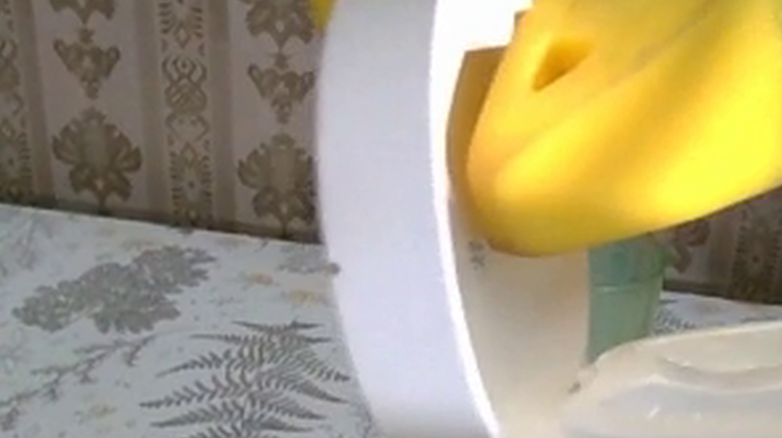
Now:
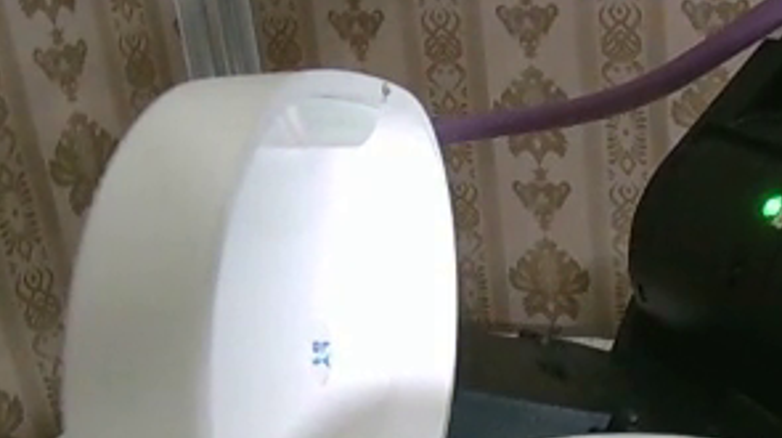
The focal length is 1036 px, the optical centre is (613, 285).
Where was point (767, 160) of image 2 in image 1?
moved
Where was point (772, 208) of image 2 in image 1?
hidden
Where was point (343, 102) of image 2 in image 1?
moved
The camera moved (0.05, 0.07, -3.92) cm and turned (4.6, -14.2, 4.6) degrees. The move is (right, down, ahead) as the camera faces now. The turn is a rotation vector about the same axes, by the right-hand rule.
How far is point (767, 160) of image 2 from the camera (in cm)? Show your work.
Match in image 1: it moved, so can't triangulate
Depth ≈ 19.8 cm
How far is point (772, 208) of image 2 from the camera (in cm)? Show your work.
Match in image 1: hidden, so can't triangulate
Depth ≈ 18.8 cm
